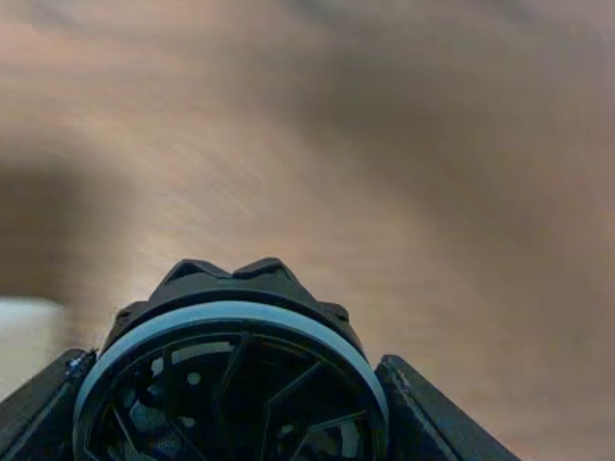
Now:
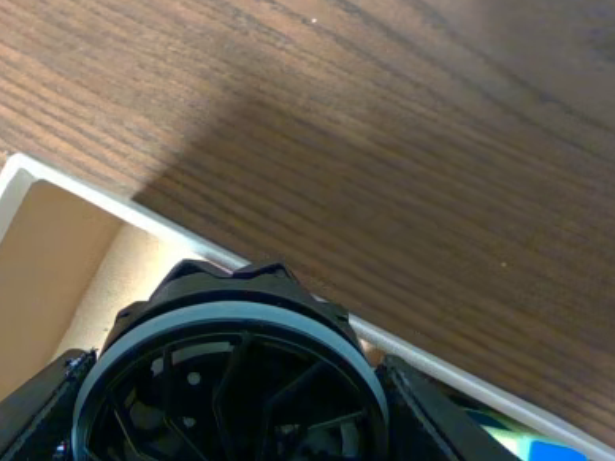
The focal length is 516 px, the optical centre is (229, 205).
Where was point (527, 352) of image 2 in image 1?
[39, 266]
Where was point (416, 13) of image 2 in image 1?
out of view
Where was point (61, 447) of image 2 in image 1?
on the gripper
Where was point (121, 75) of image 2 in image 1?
out of view
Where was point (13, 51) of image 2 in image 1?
out of view
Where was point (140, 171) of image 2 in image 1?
out of view
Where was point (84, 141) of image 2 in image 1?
out of view
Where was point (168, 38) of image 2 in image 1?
out of view
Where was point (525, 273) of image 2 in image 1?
[19, 207]
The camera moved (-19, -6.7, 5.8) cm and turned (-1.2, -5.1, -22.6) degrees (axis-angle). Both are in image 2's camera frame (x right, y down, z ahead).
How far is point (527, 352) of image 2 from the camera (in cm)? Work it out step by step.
Match in image 1: (39, 266)
Lens distortion: small
Without the rotation = (39, 266) rotated by (1.2, 5.1, 22.6) degrees = (82, 187)
Disparity in x = 82 - 527 = -445 px
Pixels from centre = 82 - 229 = -147 px
Depth = (focal length * move right - pixels from centre * move ahead) / disparity = (516 * (-19) - (-147) * 5.8) / (-445) = (-9804 - (-852.6)) / (-445) = -8951.4 / (-445) = 20.1 cm
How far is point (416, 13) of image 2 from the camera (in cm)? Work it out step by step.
Match in image 1: out of view, so can't triangulate
Estimated depth: about 21.4 cm
